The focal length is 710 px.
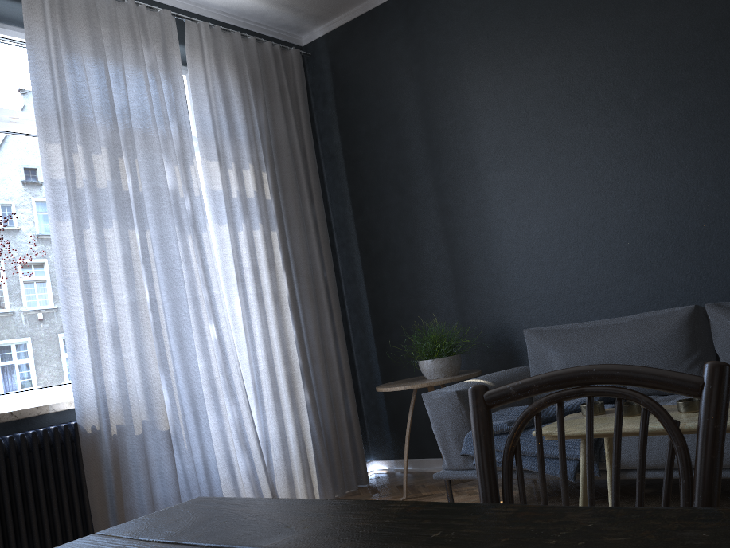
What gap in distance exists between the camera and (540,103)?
12.6 feet

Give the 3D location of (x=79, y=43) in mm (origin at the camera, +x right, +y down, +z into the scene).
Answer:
(-1334, -1075, 3320)

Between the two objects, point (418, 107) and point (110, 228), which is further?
point (418, 107)

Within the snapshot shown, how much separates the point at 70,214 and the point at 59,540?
1.39 m

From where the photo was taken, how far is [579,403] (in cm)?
296

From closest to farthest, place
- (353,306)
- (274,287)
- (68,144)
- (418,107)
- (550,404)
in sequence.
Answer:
1. (550,404)
2. (68,144)
3. (274,287)
4. (418,107)
5. (353,306)

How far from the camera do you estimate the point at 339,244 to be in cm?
479

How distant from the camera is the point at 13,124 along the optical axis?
342cm

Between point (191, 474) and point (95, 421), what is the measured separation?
0.53 metres

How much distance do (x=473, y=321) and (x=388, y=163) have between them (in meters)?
1.15

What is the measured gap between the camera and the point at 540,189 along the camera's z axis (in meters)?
3.87

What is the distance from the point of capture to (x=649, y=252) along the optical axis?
3.52 metres

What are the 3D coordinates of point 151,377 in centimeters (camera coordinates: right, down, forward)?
(-99, 48, 327)

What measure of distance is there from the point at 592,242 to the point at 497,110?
3.07 feet

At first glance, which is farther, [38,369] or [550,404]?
[38,369]

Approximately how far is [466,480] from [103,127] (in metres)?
2.38

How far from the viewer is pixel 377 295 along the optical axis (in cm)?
460

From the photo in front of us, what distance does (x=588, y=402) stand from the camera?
858 mm

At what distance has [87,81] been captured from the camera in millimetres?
3314

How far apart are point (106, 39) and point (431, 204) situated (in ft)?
6.57

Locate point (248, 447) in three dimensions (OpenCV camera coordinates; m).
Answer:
(-0.59, 0.88, 3.58)

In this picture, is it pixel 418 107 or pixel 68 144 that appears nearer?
pixel 68 144

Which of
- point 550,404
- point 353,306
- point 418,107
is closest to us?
point 550,404
